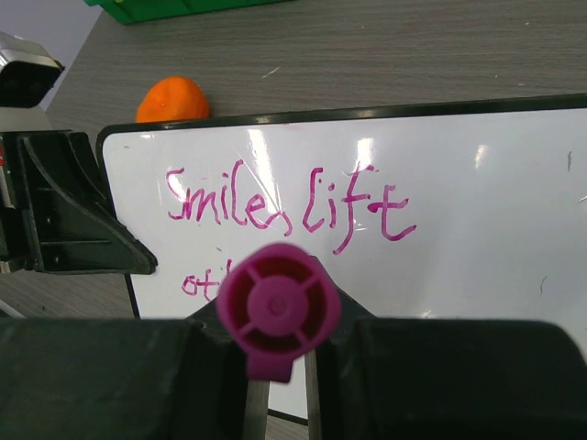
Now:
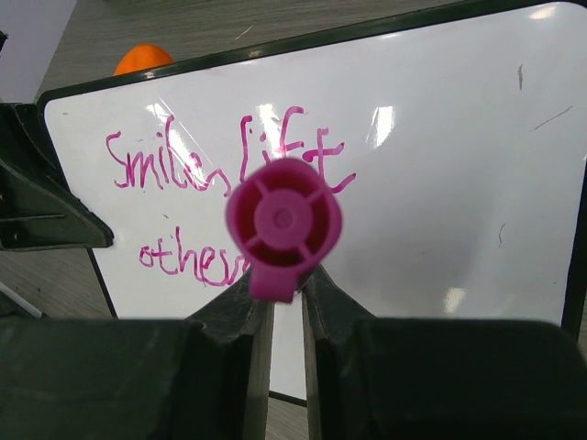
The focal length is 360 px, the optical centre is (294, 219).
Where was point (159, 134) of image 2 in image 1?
[225, 174]
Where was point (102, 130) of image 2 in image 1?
[163, 166]
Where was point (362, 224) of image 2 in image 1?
[417, 269]
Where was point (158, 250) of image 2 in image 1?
[204, 280]
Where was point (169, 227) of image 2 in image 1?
[220, 260]
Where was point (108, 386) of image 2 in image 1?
on the gripper
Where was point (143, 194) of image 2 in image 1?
[198, 227]
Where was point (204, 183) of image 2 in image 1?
[264, 222]
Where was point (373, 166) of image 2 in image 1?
[434, 221]
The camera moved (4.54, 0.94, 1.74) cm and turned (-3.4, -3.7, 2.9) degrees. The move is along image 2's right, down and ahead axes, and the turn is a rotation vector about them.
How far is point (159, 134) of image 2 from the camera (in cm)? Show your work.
In image 1: (225, 174)
Lens distortion: small
With the camera's turn undone = (225, 174) rotated by (3.4, 3.7, -2.9) degrees = (246, 156)
Parallax in x = 246 - 159 = 87 px
Pixels from centre = 246 - 294 = -48 px
Depth = (focal length · move right - pixels from centre · move ahead) / parallax = (360 · 4.54 - (-48) · 1.74) / 87 = (1634.4 - (-83.52)) / 87 = 1717.92 / 87 = 19.7 cm
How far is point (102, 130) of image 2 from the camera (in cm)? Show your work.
In image 1: (163, 166)
Lens distortion: small
With the camera's turn undone = (163, 166) rotated by (3.4, 3.7, -2.9) degrees = (185, 151)
Parallax in x = 185 - 102 = 83 px
Pixels from centre = 185 - 294 = -109 px
Depth = (focal length · move right - pixels from centre · move ahead) / parallax = (360 · 4.54 - (-109) · 1.74) / 83 = (1634.4 - (-189.66)) / 83 = 1824.06 / 83 = 22.0 cm
